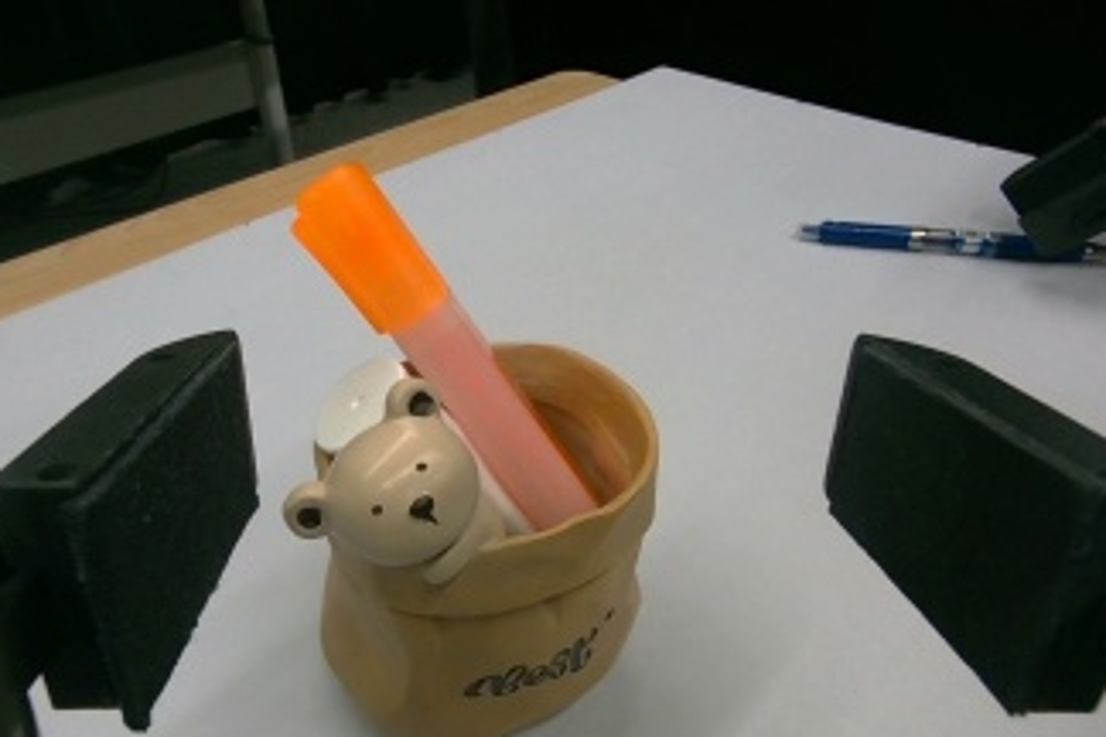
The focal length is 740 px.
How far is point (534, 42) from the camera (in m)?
1.396
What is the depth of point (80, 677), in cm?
7.3
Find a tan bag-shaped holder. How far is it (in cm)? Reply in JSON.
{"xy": [469, 656], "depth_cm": 16.2}
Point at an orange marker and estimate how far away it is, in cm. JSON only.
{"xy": [349, 230], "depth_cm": 15.4}
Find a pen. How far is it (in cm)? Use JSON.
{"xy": [892, 237], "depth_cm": 38.0}
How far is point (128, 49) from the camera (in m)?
1.855
